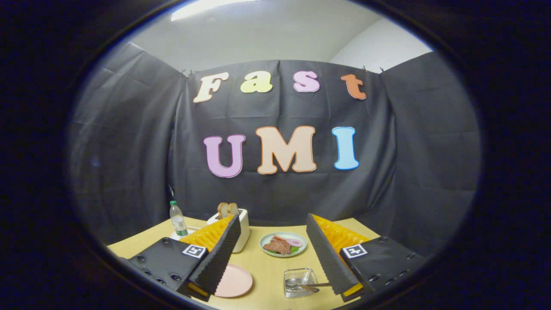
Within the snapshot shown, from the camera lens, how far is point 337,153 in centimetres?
82.6

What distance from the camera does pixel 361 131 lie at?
81.4 centimetres

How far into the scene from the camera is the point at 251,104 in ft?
2.914

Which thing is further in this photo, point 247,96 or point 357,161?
point 247,96

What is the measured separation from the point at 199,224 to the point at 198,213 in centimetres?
23.5

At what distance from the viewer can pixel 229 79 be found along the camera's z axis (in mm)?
920

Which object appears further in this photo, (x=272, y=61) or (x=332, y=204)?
(x=272, y=61)

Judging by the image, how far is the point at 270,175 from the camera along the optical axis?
0.851 m

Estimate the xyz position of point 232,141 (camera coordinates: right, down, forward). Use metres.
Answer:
(-0.302, -0.139, 0.876)

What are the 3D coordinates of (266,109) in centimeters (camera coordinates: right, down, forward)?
(-8.0, -39.1, 88.0)

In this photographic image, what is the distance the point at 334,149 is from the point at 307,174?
24.8 centimetres

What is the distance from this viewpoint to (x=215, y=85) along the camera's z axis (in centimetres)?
92.5

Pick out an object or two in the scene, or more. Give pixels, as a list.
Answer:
- table (267, 275)

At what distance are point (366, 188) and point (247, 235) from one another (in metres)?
0.772

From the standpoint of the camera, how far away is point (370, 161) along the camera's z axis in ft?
2.543

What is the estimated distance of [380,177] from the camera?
2.475 feet

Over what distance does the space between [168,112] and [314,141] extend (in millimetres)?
1190
